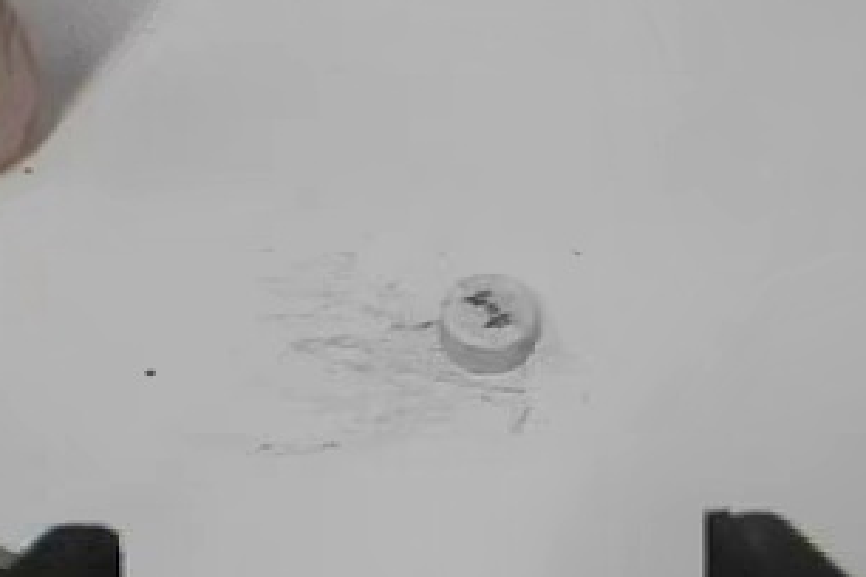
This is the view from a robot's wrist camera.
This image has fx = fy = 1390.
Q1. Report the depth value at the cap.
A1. 41.1 cm

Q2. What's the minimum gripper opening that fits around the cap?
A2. 3.0 cm

